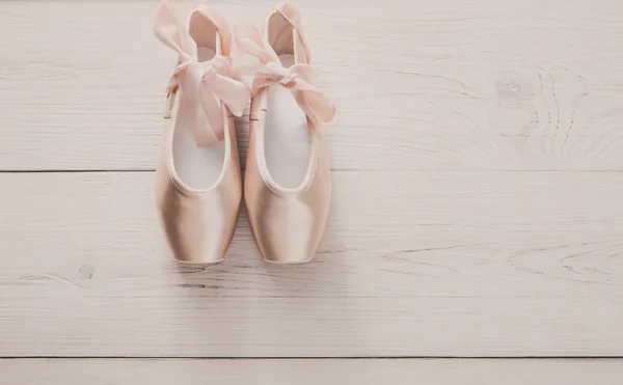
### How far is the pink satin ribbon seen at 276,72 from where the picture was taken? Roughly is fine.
approx. 31 inches

